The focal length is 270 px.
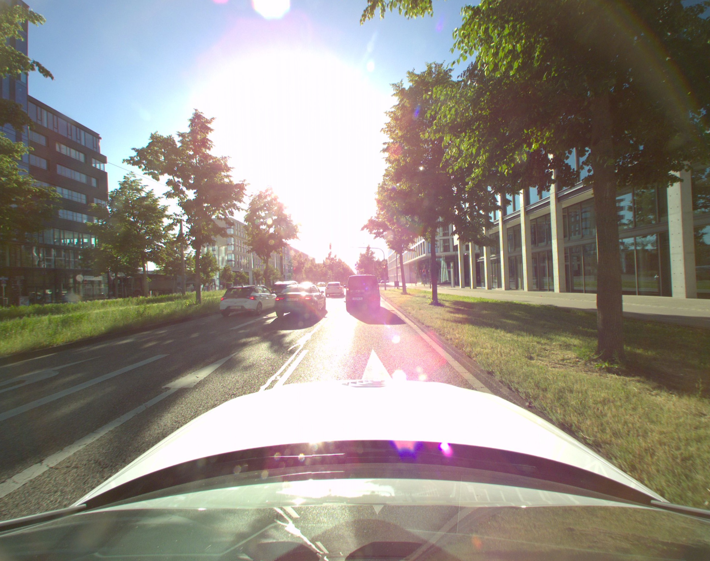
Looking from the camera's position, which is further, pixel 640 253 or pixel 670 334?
pixel 640 253

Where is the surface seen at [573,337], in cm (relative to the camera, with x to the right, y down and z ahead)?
(481, 129, 597)

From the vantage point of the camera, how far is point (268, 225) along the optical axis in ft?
72.4

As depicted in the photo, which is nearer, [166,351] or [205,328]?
[166,351]

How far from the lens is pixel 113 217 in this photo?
2221cm

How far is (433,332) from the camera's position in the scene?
23.0 ft

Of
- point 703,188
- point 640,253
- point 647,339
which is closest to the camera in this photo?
point 647,339

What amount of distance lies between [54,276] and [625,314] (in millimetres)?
61522

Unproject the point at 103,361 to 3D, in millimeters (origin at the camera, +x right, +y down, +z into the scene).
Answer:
(-5467, 1734, 5673)

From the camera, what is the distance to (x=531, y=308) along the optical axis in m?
11.0

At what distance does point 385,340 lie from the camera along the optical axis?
21.5ft

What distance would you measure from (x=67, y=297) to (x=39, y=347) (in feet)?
187

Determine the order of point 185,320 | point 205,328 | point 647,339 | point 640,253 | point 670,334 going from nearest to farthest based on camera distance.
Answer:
point 647,339 → point 670,334 → point 205,328 → point 185,320 → point 640,253

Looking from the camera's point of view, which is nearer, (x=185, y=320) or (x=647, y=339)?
(x=647, y=339)

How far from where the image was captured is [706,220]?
12.5 metres

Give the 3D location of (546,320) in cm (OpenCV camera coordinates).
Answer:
(559, 124, 797)

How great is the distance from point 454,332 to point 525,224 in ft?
70.2

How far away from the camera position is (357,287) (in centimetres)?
1300

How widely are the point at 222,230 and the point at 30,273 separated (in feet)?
140

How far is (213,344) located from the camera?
7009 mm

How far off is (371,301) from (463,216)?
6.13 metres

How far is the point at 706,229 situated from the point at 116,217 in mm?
50098

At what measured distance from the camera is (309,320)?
414 inches
